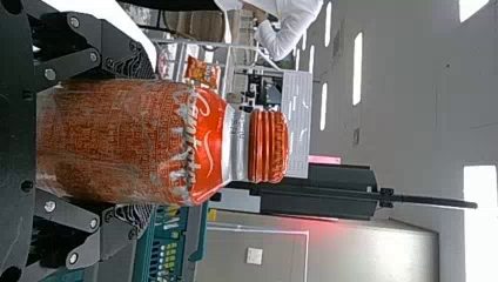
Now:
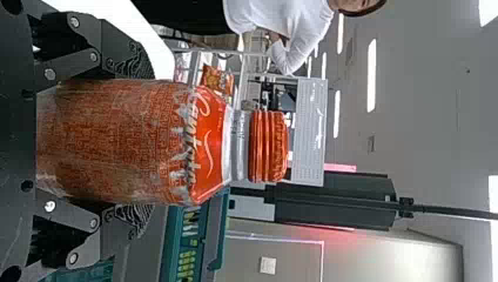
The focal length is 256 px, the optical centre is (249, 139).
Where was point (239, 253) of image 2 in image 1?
[225, 244]
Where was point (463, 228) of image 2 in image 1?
[439, 216]
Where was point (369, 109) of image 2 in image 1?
[354, 103]
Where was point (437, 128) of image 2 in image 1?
[418, 121]
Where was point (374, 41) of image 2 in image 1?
[360, 35]
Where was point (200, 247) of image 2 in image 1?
[181, 239]
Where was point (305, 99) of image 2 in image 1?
[292, 92]
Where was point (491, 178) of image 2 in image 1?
[466, 168]
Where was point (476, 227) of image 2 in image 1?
[451, 215]
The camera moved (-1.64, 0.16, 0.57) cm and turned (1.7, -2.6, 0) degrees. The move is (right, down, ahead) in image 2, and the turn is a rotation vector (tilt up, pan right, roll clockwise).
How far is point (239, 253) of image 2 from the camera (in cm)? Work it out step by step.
Match in image 1: (225, 244)
Lens distortion: small
Without the rotation = (225, 244) rotated by (-1.7, 2.6, 0) degrees = (236, 253)
Shift in x = 236 - 239 = -3 px, too small to triangulate
Depth ≈ 220.8 cm
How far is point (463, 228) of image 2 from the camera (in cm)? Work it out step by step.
Match in image 1: (439, 216)
Lens distortion: small
Without the rotation = (439, 216) rotated by (-1.7, 2.6, 0) degrees = (460, 227)
Shift in x = 460 - 463 = -3 px, too small to triangulate
Depth ≈ 205.4 cm
